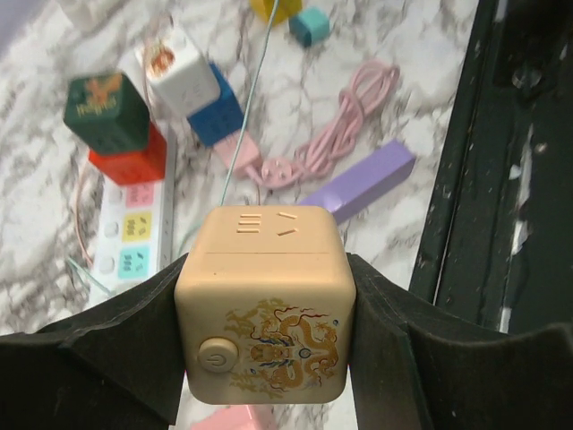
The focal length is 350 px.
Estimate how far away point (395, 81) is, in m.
0.42
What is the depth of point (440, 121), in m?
0.43
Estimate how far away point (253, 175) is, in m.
0.42
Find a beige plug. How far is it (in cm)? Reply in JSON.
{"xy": [265, 291], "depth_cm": 10.3}
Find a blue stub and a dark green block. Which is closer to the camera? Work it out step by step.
Blue stub: pixel (219, 118), depth ≈ 39.4 cm
Dark green block: pixel (106, 112), depth ≈ 31.0 cm
Comparison: 31.0 < 39.4
Closer: dark green block
